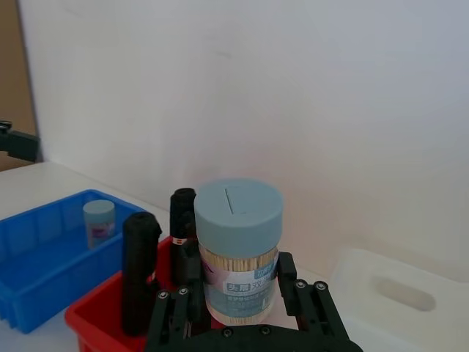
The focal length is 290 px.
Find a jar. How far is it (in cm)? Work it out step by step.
Location: (238, 212)
Endpoints: (201, 252), (277, 252)
Apparent size = 277 - 201 = 76 px
Actual size ≈ 3.8 cm
Distance = focal length * actual size / apparent size = 290 * 3.8 / 76 = 14.5 cm
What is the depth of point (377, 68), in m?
0.387
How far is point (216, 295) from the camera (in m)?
0.150
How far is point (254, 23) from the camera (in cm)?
45.0
